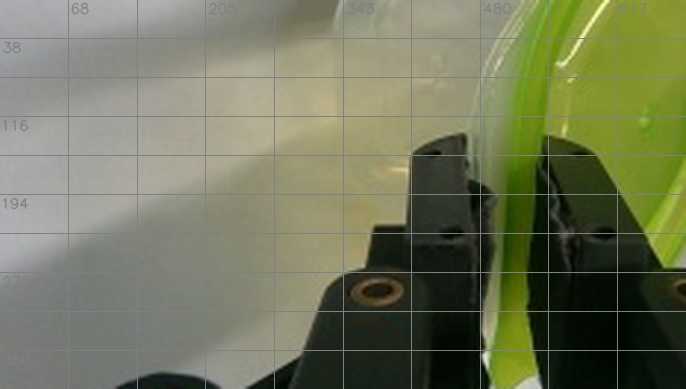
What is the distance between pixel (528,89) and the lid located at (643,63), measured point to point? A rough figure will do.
~7 centimeters
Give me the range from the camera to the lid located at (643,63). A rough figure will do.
~14 centimeters
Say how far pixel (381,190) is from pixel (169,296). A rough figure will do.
~6 centimeters
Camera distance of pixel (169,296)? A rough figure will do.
~14 centimeters
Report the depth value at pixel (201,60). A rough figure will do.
~16 centimeters
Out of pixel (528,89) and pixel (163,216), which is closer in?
pixel (528,89)
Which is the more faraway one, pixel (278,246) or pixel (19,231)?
pixel (278,246)
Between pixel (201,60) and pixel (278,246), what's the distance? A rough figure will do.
~5 centimeters
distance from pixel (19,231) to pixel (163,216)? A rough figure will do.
~3 centimeters
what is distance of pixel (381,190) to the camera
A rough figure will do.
~17 centimeters
